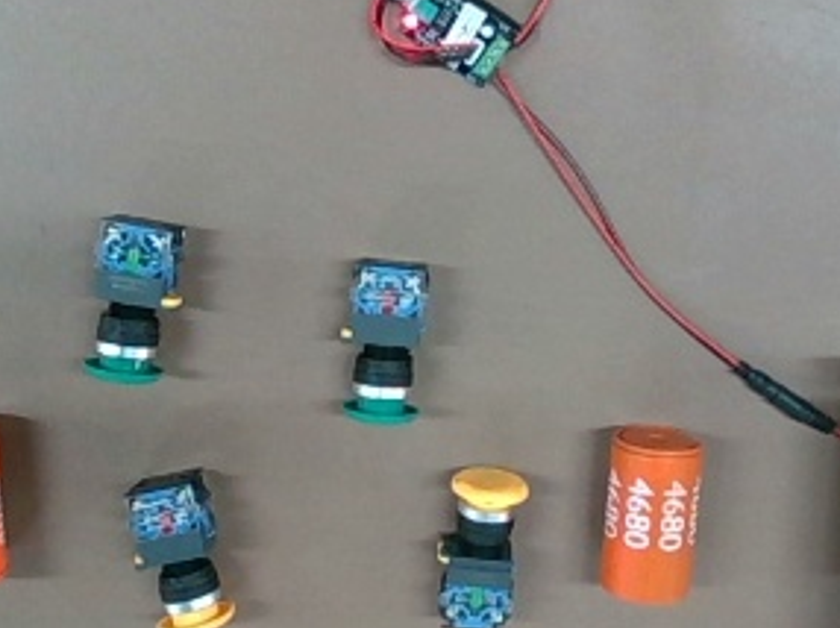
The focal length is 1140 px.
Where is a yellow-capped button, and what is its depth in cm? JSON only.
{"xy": [489, 491], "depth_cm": 56.2}
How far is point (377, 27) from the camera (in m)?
0.541
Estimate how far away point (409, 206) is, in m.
0.566
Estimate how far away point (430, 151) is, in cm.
56.1
